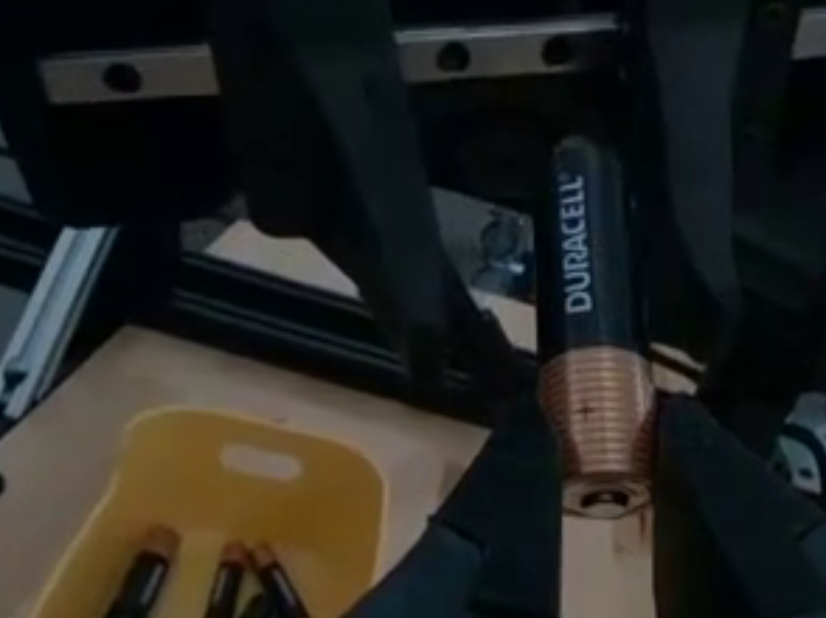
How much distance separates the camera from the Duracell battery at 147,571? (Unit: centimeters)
around 34.2 centimeters
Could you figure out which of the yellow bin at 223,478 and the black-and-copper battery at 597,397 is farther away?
the yellow bin
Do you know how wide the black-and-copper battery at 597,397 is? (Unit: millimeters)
around 12 millimeters
